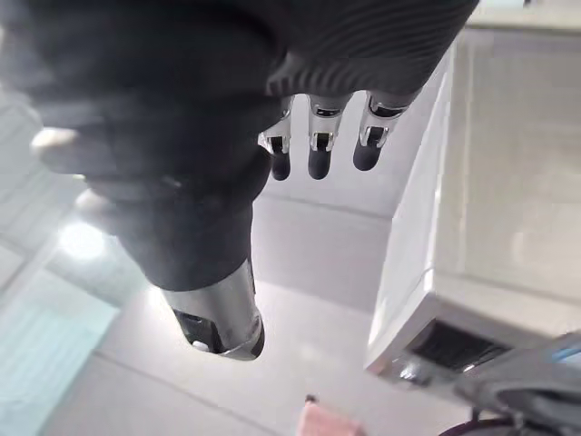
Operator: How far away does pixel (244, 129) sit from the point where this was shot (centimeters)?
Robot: About 6 centimeters.
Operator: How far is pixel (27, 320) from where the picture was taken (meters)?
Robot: About 1.35 meters.
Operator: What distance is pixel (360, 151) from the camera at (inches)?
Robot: About 8 inches.
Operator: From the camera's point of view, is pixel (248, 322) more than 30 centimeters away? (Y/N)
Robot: N.
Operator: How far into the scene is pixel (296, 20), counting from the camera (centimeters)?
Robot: About 5 centimeters.
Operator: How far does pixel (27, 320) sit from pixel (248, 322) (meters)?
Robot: About 1.77 meters.
